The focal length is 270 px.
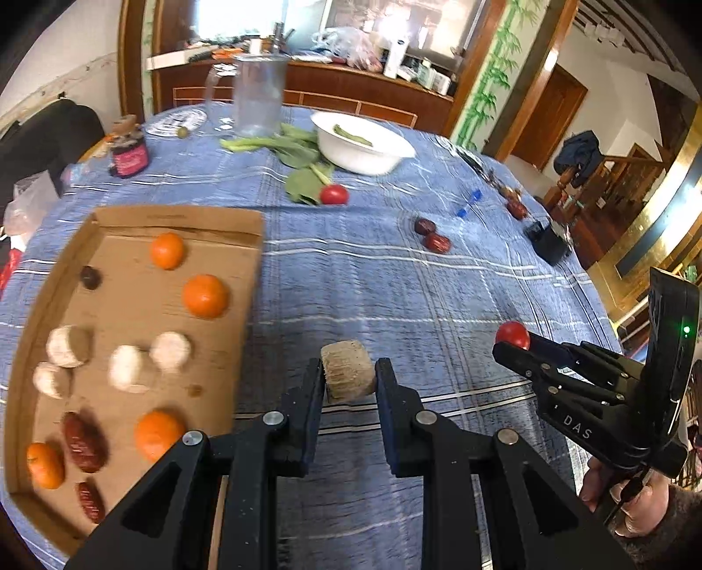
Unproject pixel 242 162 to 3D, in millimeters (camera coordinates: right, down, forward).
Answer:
(-146, -181, 315)

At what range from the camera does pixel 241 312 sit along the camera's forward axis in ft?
0.637

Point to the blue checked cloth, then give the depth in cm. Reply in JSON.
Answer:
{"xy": [373, 298], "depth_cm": 23.1}

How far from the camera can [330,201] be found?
0.907 ft

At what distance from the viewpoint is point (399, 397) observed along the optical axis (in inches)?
3.61

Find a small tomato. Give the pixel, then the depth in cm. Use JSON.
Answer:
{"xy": [513, 334], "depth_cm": 18.0}

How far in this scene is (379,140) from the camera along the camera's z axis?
374 millimetres

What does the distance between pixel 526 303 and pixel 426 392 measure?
191 millimetres

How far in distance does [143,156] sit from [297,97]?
2.168 ft

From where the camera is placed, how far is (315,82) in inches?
26.53

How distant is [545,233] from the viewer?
33.9 centimetres

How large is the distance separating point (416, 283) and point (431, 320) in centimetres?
4.1

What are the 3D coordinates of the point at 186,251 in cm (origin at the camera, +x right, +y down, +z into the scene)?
(-15.1, -4.0, 21.3)

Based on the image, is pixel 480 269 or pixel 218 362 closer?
pixel 218 362

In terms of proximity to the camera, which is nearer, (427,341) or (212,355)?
(212,355)

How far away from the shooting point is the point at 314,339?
19.8cm

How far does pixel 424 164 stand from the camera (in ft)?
1.395

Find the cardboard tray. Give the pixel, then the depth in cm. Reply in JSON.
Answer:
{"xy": [184, 219], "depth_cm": 20.3}

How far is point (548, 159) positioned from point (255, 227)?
17.606ft

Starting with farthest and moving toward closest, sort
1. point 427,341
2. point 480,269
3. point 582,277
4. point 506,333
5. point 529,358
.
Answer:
point 582,277 > point 480,269 > point 427,341 > point 506,333 > point 529,358
